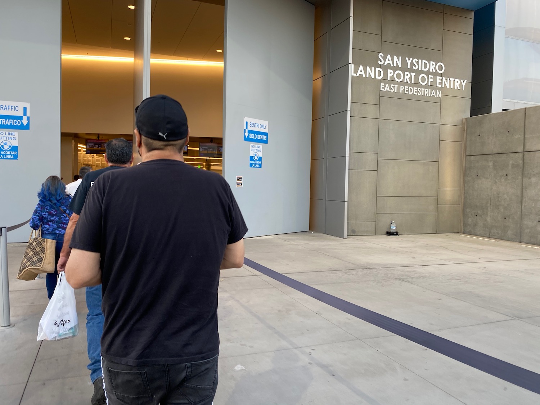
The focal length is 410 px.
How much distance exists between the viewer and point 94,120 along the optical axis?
52.1 feet

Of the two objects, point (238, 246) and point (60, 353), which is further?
point (60, 353)

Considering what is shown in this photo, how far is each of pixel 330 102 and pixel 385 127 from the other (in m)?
1.68

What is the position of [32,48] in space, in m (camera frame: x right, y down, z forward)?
(-5.25, -3.41, 9.01)

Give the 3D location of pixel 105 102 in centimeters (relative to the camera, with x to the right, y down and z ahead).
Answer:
(-644, -392, 1598)

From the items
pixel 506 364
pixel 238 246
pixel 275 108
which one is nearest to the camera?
pixel 238 246

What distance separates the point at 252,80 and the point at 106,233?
9.54 metres

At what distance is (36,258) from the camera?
3852 millimetres

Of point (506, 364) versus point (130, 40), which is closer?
point (506, 364)

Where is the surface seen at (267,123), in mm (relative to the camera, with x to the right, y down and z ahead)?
(-61, -2070, 10703)

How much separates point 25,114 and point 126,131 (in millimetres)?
7414

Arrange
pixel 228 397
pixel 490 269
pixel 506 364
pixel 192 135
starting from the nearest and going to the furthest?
pixel 228 397, pixel 506 364, pixel 490 269, pixel 192 135

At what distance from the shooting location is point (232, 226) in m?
1.55

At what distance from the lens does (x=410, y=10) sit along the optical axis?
11672 mm

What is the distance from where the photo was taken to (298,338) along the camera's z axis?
12.5 ft

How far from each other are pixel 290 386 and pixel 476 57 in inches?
550

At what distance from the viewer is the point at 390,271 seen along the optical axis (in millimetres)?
6789

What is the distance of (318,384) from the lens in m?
2.96

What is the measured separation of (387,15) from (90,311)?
1147 centimetres

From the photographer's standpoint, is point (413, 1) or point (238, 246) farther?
point (413, 1)

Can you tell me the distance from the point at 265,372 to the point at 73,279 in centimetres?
215

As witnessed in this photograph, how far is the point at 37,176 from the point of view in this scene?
910cm

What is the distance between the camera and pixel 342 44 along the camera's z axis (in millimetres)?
11062
